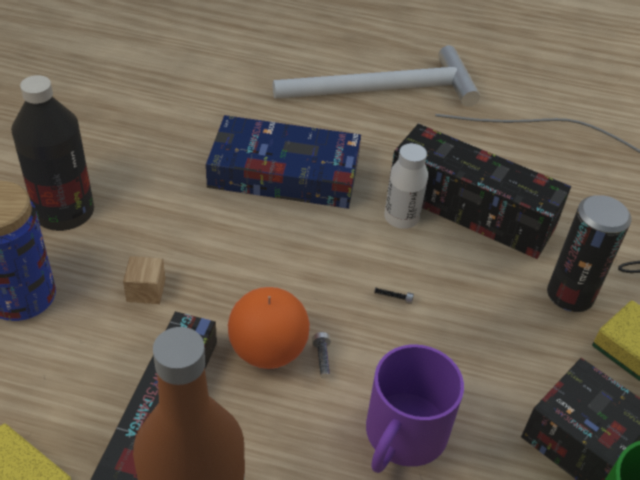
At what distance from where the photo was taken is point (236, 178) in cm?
101.2

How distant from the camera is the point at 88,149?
1.07 m

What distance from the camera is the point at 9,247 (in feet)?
2.62

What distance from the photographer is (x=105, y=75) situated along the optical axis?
1177 mm

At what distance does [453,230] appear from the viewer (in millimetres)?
1006

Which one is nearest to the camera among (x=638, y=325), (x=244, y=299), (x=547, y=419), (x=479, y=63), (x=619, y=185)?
(x=547, y=419)

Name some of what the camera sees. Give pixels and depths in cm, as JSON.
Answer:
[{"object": "mug", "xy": [413, 393], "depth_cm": 83.8}, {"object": "bolt", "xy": [322, 345], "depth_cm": 86.2}]

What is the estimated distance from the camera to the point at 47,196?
36.62 inches

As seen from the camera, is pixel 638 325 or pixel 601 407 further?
pixel 638 325

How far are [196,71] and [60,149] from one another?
35.1cm

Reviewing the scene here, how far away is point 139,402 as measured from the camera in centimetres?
77.7

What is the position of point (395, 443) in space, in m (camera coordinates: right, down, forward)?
(0.068, 0.184, 0.767)

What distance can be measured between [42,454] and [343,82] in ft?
2.10

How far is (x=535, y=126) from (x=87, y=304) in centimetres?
63.7

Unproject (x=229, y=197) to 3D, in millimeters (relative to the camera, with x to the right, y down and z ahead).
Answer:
(-109, -51, 1023)

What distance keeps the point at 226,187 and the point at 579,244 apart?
41.7 centimetres

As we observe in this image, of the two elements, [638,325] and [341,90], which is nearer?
[638,325]

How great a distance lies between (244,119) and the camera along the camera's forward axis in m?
1.06
